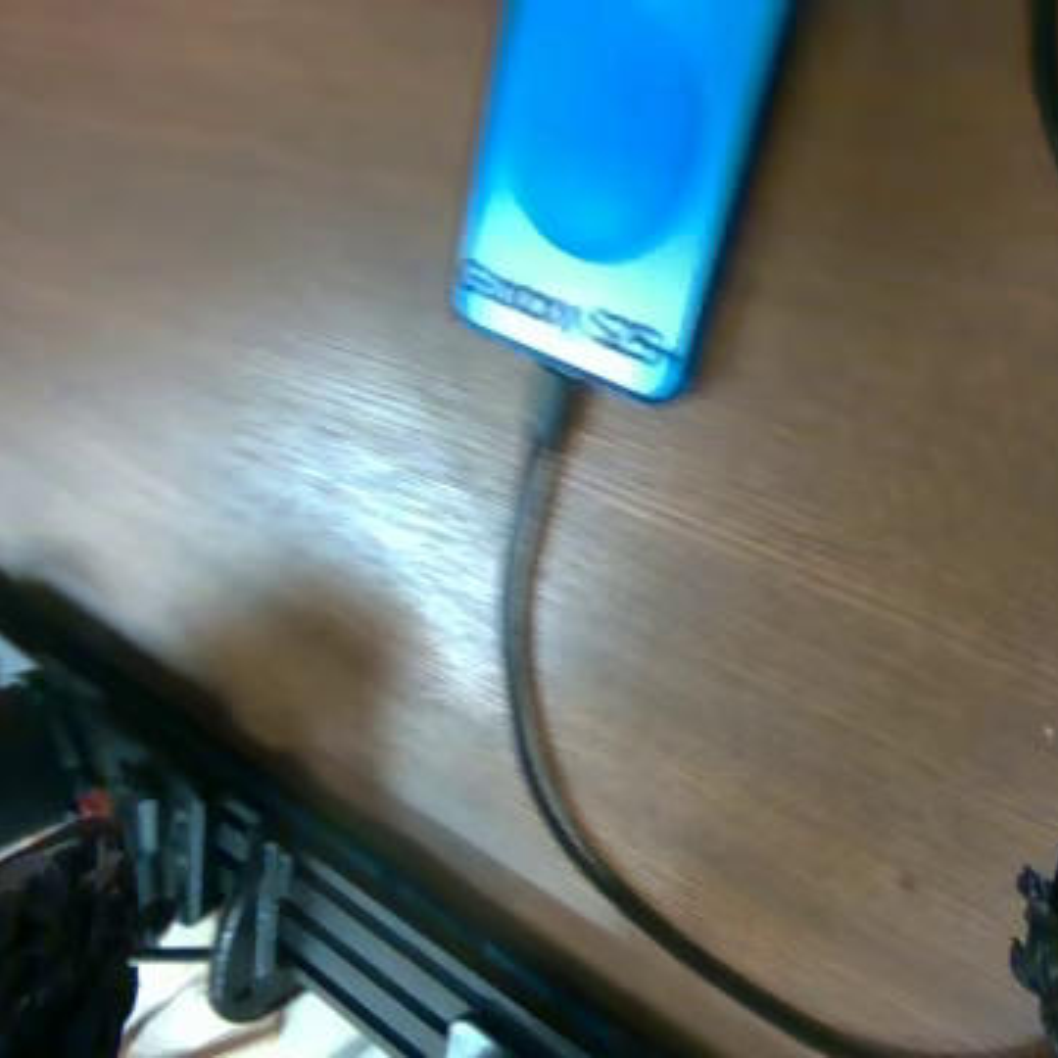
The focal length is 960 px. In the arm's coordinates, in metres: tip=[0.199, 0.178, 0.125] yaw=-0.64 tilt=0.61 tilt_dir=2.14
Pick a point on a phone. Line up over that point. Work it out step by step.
Phone: pixel (630, 77)
Going straight down, the gripper lands at: (951, 572)
Error right in the picture ≈ -0.078 m
Error up in the picture ≈ 0.106 m
Picture right, in the arm's axes = (cos(yaw), sin(yaw)) = (cos(-0.64), sin(-0.64)) = (0.802, -0.597)
Picture up, in the arm's axes = (-sin(yaw), cos(yaw)) = (0.597, 0.802)
Move = error right × picture right + error up × picture up = -0.078 × (0.802, -0.597) + 0.106 × (0.597, 0.802) = (0.001, 0.132) m
New position = tip + move = (0.199, 0.178) + (0.001, 0.132) = (0.200, 0.310) m
Distance to move = √(0.001² + 0.132²) = 0.132 m
Lined up already (within 0.02 m)? 0.132 ≥ 0.02, so no
